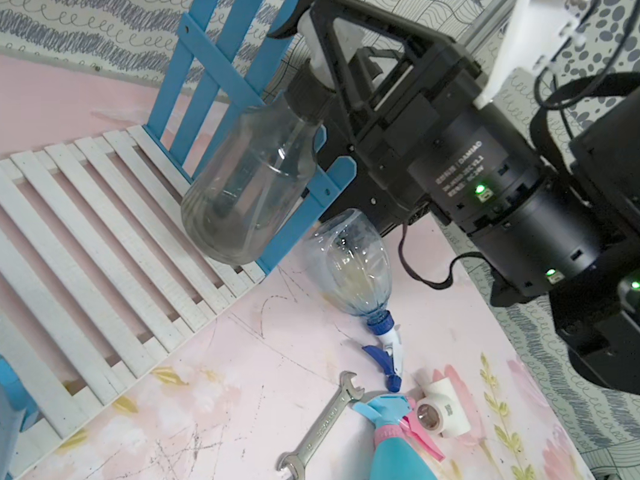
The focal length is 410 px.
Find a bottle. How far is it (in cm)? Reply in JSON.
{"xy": [244, 193], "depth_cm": 30.4}
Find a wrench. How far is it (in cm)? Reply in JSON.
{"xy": [292, 459], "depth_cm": 36.2}
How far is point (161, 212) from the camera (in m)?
0.408
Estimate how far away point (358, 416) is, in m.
0.440
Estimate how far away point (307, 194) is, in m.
0.387
